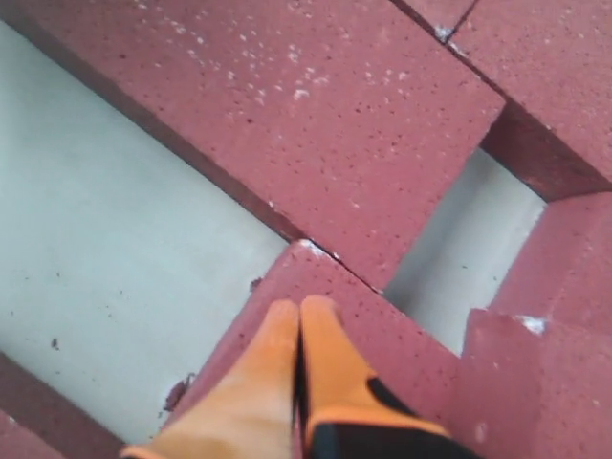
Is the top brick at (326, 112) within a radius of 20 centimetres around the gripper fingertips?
Yes
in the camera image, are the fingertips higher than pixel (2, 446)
Yes
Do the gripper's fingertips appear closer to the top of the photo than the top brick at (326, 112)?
No
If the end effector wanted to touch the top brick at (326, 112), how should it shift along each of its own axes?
Right: 1.2 centimetres, up: 3.9 centimetres, forward: 11.6 centimetres
